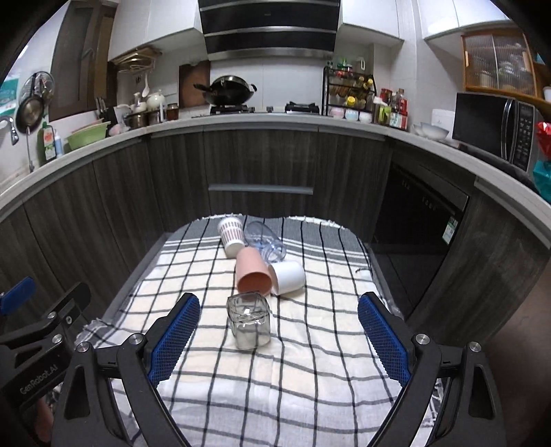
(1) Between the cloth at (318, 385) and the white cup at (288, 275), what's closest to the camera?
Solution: It looks like the cloth is nearer.
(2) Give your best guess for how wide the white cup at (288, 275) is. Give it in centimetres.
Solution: 7.0 cm
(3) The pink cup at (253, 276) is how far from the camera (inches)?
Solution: It's roughly 16.8 in from the lens.
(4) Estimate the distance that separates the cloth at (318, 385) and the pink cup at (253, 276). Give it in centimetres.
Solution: It's about 24.6 cm.
